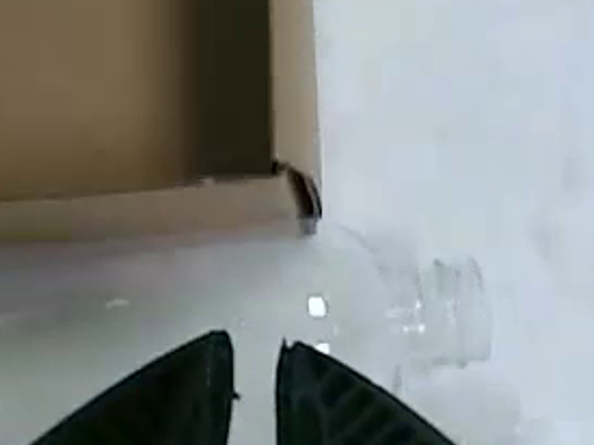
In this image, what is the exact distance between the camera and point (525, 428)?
0.657 feet

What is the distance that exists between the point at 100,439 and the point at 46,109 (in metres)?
0.123

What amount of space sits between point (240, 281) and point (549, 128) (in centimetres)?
7.6

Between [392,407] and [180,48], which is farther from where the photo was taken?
[180,48]

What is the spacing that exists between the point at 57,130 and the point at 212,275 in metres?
0.048

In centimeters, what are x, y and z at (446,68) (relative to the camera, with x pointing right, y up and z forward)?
(3.4, 3.5, 22.1)

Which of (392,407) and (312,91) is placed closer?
(392,407)

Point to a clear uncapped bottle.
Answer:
[420,303]

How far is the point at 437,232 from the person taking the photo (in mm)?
212

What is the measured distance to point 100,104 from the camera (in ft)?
0.716

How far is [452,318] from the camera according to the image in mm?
206

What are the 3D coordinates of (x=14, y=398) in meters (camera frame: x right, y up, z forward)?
(-0.061, -0.038, 0.210)

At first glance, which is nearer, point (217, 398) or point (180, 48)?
point (217, 398)

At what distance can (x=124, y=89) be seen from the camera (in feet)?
0.717

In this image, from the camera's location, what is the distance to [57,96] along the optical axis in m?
0.220

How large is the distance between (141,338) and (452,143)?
8.1cm

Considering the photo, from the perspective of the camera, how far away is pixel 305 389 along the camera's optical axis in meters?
0.127

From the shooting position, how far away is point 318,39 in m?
0.224
